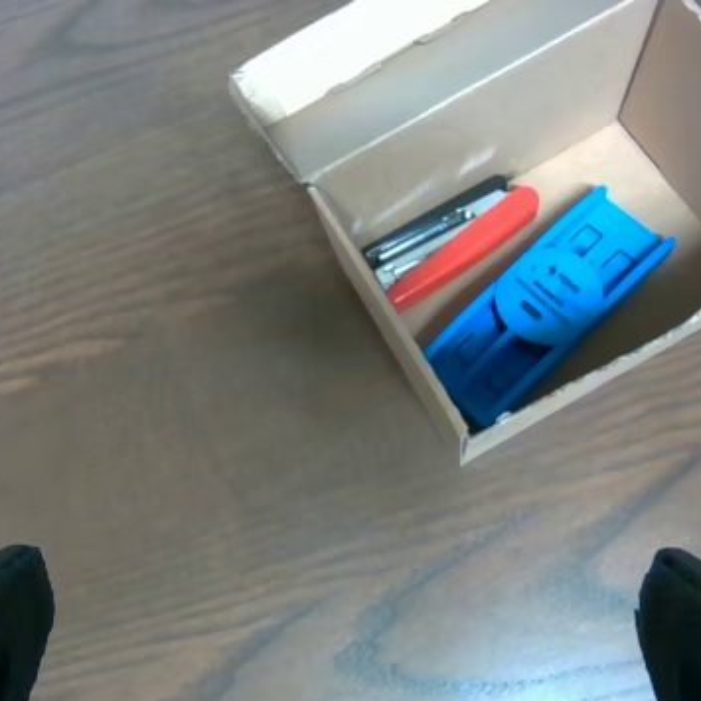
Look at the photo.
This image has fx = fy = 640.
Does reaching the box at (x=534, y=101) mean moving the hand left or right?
right
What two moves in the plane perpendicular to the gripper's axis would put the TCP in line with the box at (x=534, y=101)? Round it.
right: 10cm; up: 5cm
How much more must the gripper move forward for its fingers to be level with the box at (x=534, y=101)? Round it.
approx. 28cm
